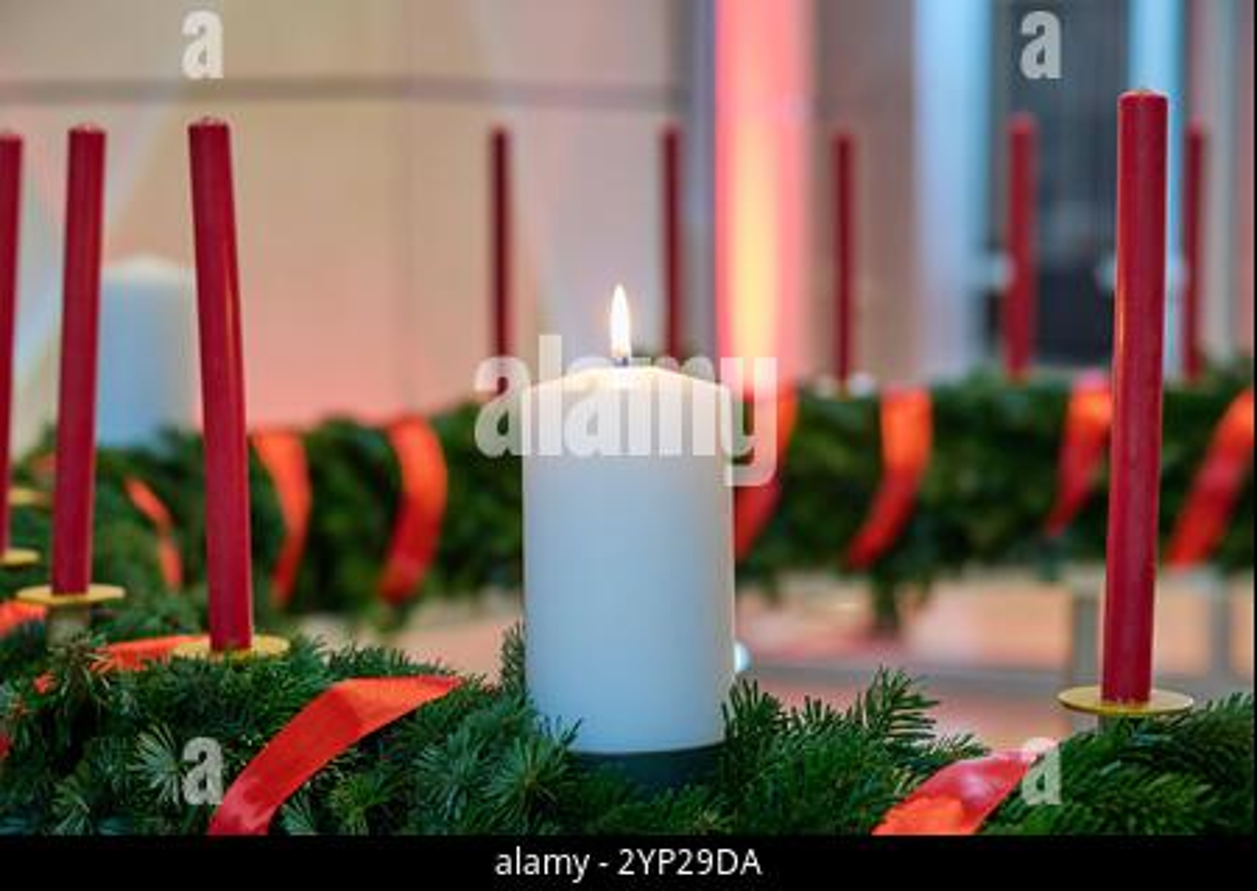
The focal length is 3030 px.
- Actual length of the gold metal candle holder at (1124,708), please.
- 6 cm
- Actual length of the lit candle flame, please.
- 4 cm
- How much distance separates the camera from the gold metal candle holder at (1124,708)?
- 132 cm
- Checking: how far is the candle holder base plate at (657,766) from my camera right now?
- 133 cm
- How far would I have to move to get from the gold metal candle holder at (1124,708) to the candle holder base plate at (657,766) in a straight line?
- 20 cm
